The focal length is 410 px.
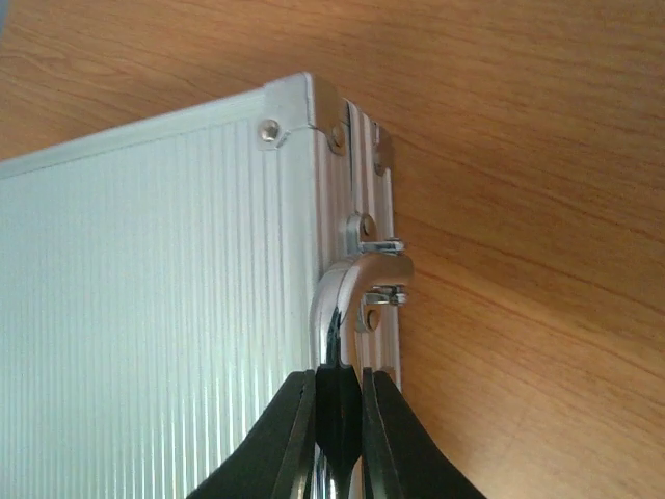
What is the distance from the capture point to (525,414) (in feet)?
0.457

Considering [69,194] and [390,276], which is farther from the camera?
[69,194]

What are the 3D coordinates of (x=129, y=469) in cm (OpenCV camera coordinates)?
(-6.6, 7.2, 13.1)

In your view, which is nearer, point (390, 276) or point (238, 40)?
point (390, 276)

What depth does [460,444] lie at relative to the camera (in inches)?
5.86

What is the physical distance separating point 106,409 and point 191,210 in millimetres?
77

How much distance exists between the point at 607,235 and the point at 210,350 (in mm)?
128

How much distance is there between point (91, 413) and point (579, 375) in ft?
0.547

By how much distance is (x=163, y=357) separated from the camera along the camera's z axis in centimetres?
12.7

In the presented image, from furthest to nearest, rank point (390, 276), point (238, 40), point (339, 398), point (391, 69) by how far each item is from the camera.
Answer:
1. point (238, 40)
2. point (391, 69)
3. point (390, 276)
4. point (339, 398)

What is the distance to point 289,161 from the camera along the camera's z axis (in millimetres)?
110

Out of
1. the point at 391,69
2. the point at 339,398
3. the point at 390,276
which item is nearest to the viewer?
the point at 339,398

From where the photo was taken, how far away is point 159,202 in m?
0.129

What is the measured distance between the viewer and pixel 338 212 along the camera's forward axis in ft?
0.368

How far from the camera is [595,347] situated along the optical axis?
130mm

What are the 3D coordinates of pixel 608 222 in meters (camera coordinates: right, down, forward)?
(0.088, -0.008, 0.129)

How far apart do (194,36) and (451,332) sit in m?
0.197

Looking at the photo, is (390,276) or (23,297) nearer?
(390,276)

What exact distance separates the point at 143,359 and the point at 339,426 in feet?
0.249

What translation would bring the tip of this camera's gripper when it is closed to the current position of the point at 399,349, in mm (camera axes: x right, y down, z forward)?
(25, 6, 65)

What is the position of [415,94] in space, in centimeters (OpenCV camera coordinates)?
(3.2, -6.1, 15.9)

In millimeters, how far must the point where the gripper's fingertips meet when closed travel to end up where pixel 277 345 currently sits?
22

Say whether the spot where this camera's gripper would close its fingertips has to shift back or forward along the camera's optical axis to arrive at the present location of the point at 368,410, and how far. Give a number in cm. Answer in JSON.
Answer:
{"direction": "back", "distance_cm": 2.3}

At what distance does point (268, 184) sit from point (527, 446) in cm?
12.3

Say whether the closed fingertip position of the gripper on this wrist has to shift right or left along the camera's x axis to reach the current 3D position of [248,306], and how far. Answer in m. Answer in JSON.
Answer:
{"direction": "left", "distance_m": 0.024}

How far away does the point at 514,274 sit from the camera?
141mm

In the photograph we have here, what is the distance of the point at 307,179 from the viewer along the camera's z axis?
108mm
